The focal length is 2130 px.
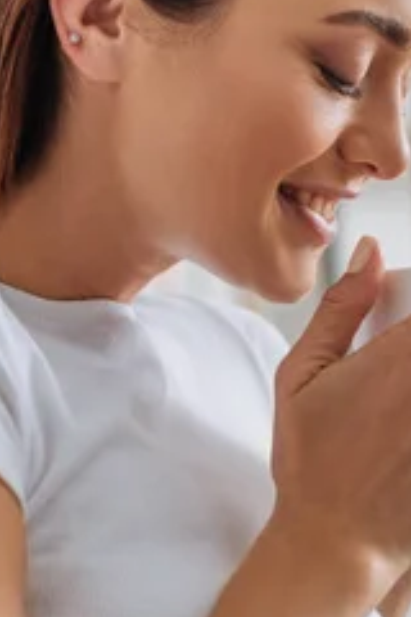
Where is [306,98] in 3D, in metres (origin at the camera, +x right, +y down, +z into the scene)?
(0.05, -0.10, 1.08)

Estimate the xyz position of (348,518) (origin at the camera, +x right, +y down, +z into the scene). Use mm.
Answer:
(64, 94, 950)

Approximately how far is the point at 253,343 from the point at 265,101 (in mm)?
253

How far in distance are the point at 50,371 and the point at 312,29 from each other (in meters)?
0.22

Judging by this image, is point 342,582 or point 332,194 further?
point 332,194

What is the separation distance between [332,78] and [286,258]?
0.31ft

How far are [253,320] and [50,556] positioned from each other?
1.19ft

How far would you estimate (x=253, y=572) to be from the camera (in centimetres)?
94

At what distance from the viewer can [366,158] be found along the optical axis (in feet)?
3.66

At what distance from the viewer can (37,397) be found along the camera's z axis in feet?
3.35

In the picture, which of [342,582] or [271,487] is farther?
[271,487]

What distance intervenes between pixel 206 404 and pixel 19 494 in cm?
23

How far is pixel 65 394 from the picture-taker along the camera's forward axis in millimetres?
1057

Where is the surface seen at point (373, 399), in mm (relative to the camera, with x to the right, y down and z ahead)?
(78, 42, 983)

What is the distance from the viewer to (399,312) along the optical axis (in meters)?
1.10

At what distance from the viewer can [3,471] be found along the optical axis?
0.93 meters

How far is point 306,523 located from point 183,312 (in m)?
0.34

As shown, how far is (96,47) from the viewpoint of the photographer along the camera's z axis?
1.12 meters

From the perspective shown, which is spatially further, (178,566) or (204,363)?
(204,363)

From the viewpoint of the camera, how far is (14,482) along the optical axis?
941 mm

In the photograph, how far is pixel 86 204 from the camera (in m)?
1.15
